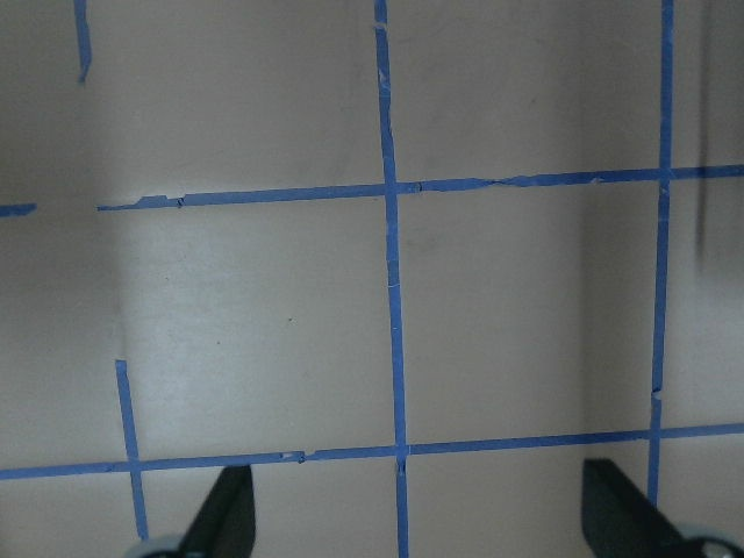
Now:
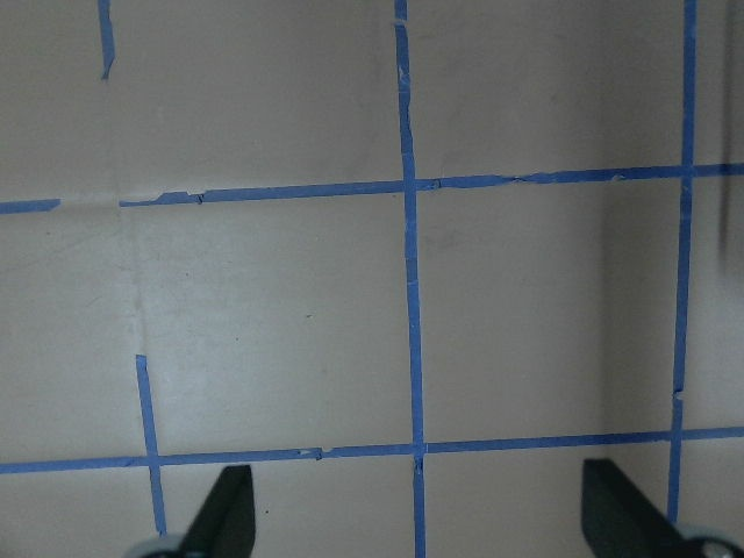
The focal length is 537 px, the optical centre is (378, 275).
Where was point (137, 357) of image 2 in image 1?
[117, 362]
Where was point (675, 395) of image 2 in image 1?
[654, 395]
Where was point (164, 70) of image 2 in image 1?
[142, 72]
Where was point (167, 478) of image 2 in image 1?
[149, 483]
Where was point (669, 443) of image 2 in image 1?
[647, 442]
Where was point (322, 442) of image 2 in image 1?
[305, 445]
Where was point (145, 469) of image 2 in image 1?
[126, 474]
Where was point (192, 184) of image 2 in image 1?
[172, 187]
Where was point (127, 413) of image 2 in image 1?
[107, 418]
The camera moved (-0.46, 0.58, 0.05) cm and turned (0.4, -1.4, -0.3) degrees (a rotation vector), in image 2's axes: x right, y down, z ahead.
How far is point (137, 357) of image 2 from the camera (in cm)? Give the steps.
In image 1: (117, 362)
Lens distortion: small
With the camera's turn undone = (117, 362) rotated by (-0.4, 1.4, 0.3) degrees = (132, 364)
Shift in y = 364 - 357 = 7 px, too small to triangulate
Depth by eye: about 48.3 cm
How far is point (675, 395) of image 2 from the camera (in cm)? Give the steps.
In image 1: (654, 395)
Lens distortion: small
With the camera's turn undone = (654, 395) rotated by (-0.4, 1.4, 0.3) degrees = (671, 402)
Shift in y = 402 - 395 = 7 px, too small to triangulate
Depth by eye: about 49.1 cm
